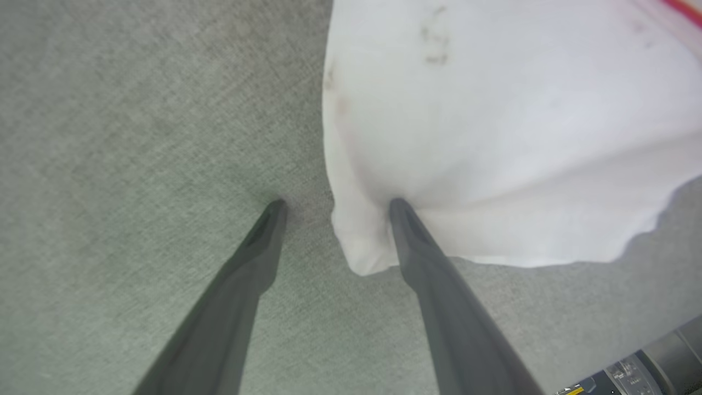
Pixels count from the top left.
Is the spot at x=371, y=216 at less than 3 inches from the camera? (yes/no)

no

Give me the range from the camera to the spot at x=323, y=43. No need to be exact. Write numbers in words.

three inches

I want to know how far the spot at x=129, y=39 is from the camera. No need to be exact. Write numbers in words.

three inches

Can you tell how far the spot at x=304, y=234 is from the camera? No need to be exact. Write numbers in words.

four inches

